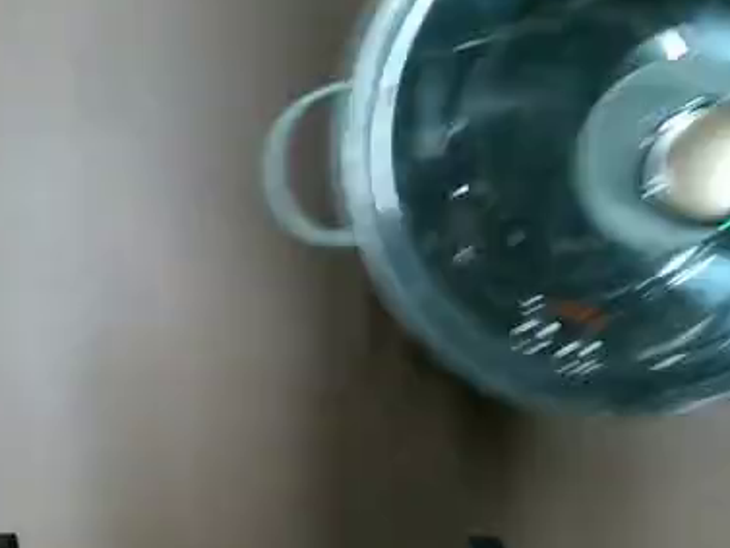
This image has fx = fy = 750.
(1) Out of the pale knob at <713, 163> and the spot at pixel <235, 82>, which one is the farther away?
Solution: the spot at pixel <235, 82>
(2) How far does the lid at <632, 119> lie from the point of view of this shot?
Solution: 275 millimeters
(3) Camera distance of the spot at pixel <20, 74>?
Solution: 420 millimeters
(4) Tell me how much more distant the spot at pixel <343, 421> is than the spot at pixel <556, 382>.
Solution: 149 millimeters
(5) closer to camera: the spot at pixel <492, 494> or the spot at pixel <653, 413>?
Solution: the spot at pixel <653, 413>
(6) Along the viewing direction, how far away is the spot at pixel <388, 357>?
Solution: 475 millimeters
